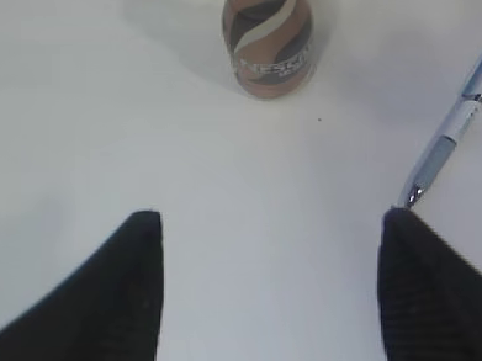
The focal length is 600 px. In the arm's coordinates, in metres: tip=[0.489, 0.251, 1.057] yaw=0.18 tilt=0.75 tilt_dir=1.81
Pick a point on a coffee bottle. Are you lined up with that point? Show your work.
Coffee bottle: at (269, 40)
Spot straight below the gripper: (289, 309)
Error right in the picture ≈ -0.008 m
Error up in the picture ≈ 0.144 m
Picture right, in the arm's axes = (cos(yaw), sin(yaw)) = (cos(0.18), sin(0.18)) = (0.984, 0.179)
Picture up, in the arm's axes = (-sin(yaw), cos(yaw)) = (-0.179, 0.984)
Move = error right × picture right + error up × picture up = -0.008 × (0.984, 0.179) + 0.144 × (-0.179, 0.984) = (-0.034, 0.140) m
New position = tip + move = (0.489, 0.251) + (-0.034, 0.140) = (0.455, 0.391) m
Length of the move = √((-0.034)² + 0.140²) = 0.144 m
Lined up (within 0.02 m)? 0.144 ≥ 0.02, so no
